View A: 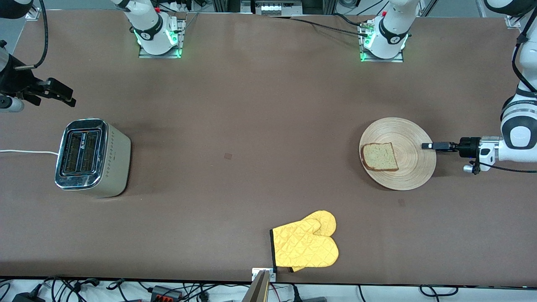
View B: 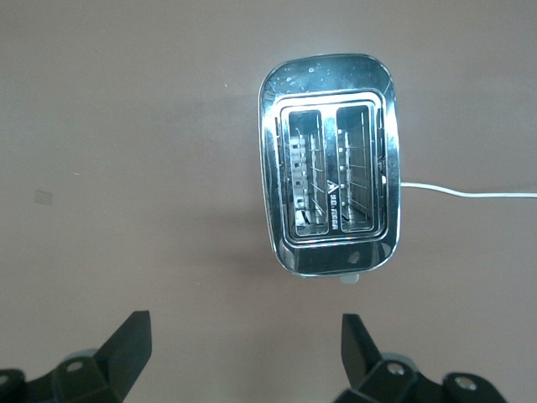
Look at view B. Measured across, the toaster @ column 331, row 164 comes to 0.15 m.
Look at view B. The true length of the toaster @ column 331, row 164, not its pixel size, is 0.24 m.
